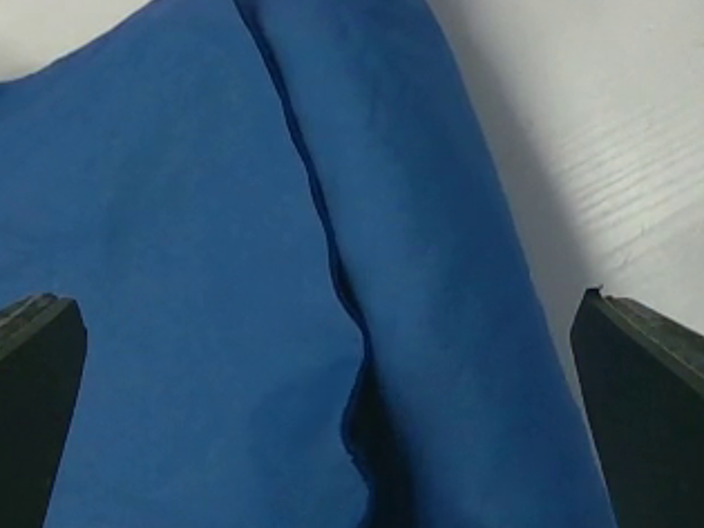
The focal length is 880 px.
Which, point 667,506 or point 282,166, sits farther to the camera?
point 282,166

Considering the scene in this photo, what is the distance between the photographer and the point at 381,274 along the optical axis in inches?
12.44

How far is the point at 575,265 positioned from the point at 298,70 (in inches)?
5.34

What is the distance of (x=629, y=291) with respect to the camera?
1.144 ft

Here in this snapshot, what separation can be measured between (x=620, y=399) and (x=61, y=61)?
354mm

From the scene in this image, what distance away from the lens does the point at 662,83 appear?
0.33 metres

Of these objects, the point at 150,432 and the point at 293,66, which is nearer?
the point at 293,66

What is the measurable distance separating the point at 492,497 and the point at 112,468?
7.54 inches

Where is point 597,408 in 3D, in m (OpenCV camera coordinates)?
(0.038, 0.022, 0.139)

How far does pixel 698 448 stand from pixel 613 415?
30 millimetres

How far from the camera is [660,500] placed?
114 millimetres

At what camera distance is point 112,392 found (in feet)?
1.33

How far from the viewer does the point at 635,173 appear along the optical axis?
1.126ft

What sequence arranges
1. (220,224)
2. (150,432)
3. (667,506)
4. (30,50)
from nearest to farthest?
(667,506), (220,224), (150,432), (30,50)

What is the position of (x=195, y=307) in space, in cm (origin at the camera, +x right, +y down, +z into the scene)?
(-6.6, 1.8, 37.3)

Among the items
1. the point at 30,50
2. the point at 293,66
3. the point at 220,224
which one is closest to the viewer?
the point at 293,66

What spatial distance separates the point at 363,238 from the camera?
0.32 metres

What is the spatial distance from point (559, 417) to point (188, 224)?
6.56 inches

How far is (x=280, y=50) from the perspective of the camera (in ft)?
1.07

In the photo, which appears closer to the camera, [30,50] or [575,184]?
[575,184]

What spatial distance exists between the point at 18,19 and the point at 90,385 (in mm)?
236

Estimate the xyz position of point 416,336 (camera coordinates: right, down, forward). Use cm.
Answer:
(2.2, 2.5, 31.1)

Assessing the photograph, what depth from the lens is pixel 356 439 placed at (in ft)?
1.09
